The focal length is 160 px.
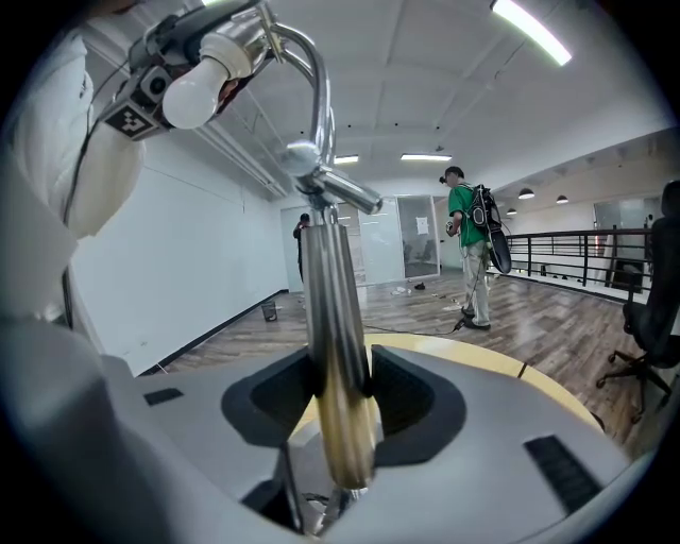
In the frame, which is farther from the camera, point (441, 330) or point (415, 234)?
point (415, 234)

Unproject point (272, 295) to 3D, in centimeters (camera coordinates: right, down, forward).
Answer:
(-173.8, 72.7, 385.5)

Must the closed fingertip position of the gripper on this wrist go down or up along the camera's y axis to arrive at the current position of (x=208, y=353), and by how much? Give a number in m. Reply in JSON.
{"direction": "down", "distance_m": 0.971}

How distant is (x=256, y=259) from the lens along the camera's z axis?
10.920ft

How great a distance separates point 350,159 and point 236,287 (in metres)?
3.380

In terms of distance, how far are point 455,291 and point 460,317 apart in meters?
1.160

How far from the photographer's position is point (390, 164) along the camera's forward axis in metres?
4.066

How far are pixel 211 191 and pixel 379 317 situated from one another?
329.5 cm

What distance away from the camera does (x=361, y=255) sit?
14.342 feet

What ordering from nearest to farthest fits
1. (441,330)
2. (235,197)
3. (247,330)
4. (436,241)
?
(441,330), (247,330), (235,197), (436,241)

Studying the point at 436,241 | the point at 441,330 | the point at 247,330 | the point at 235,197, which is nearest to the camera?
the point at 441,330

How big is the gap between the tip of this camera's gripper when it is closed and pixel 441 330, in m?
1.899

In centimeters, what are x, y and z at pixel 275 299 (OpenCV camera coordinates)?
(-163.8, 79.9, 381.7)

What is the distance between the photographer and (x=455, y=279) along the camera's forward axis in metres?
3.476

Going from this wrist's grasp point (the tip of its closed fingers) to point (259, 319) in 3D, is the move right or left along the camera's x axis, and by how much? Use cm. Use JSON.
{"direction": "left", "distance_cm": 140.1}

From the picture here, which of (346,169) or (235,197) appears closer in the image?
(235,197)

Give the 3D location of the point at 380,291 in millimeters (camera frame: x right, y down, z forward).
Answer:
(889, 545, 3496)

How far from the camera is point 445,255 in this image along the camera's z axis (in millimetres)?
4853

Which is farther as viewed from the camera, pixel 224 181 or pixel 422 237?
pixel 422 237

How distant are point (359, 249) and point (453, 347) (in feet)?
13.624

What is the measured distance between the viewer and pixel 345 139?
3.090 meters

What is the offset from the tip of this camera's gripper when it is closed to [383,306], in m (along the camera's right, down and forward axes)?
(0.698, 0.594, 2.447)

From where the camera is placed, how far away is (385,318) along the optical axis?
2.087 meters

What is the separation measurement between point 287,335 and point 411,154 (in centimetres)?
401.5

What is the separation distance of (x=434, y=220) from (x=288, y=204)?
4.179 meters

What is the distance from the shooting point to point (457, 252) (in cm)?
438.4

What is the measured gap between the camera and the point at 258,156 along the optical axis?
3.230m
